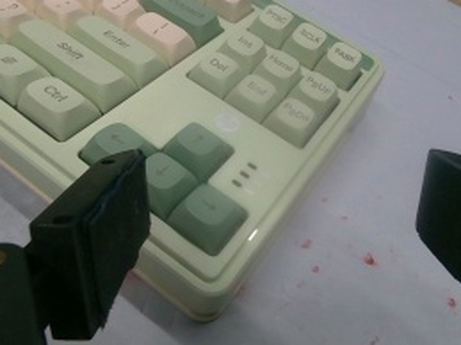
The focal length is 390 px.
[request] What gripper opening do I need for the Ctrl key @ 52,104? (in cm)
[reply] 2.3
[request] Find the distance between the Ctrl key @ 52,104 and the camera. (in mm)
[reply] 131
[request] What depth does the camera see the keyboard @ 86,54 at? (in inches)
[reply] 5.9
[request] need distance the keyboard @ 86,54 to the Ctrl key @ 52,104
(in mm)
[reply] 29
